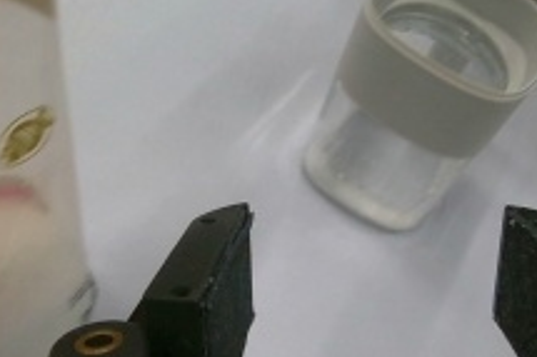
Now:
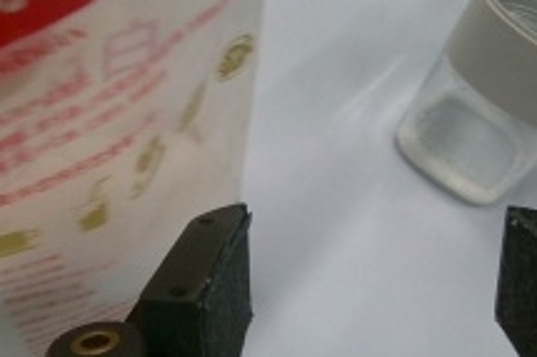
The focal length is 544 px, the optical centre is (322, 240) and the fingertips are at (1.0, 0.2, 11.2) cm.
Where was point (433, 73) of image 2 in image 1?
[330, 98]
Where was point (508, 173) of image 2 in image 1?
[425, 196]
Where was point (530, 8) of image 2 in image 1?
[432, 17]
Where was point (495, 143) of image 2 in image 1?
[412, 162]
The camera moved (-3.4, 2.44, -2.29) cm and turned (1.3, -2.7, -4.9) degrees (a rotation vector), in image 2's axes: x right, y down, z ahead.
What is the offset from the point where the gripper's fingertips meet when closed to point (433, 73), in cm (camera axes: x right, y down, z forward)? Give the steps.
Same point in image 1: (330, 98)
Lens distortion: small
Corrected for the turn = (330, 98) rotated by (-1.3, 2.7, 4.9) degrees = (367, 113)
Disparity in x = 367 − 433 = -66 px
Pixels from centre = 367 − 322 = 45 px
Depth = (focal length × move right − pixels from centre × move ahead) / disparity = (544 × (-3.4) − 45 × (-2.29)) / (-66) = (-1849.6 − (-103.05)) / (-66) = -1746.55 / (-66) = 26.5 cm
Right of the camera = (x − centre x) × depth / focal length = (433 − 322) × 26.5 / 544 = 5.4 cm
Down from the camera = (y − centre y) × depth / focal length = (73 − 240) × 26.5 / 544 = -8.1 cm
Offset = (right, down, depth) − fingertips = (5.4, -8.1, 26.5) − (1.0, 0.2, 11.2) = (4.4, -8.3, 15.3) cm
Between the fingers? no
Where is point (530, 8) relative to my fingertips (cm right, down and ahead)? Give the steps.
Same point in image 1: (432, 17)
Lens distortion: small
Corrected for the turn = (432, 17) rotated by (-1.3, 2.7, 4.9) degrees = (476, 40)
Disparity in x = 476 − 530 = -54 px
Pixels from centre = 476 − 322 = 154 px
Depth = (focal length × move right − pixels from centre × move ahead) / disparity = (544 × (-3.4) − 154 × (-2.29)) / (-54) = (-1849.6 − (-352.66)) / (-54) = -1496.94 / (-54) = 27.7 cm
Right of the camera = (x − centre x) × depth / focal length = (530 − 322) × 27.7 / 544 = 10.6 cm
Down from the camera = (y − centre y) × depth / focal length = (8 − 240) × 27.7 / 544 = -11.8 cm
Offset = (right, down, depth) − fingertips = (10.6, -11.8, 27.7) − (1.0, 0.2, 11.2) = (9.6, -12.0, 16.5) cm
Between the fingers? no
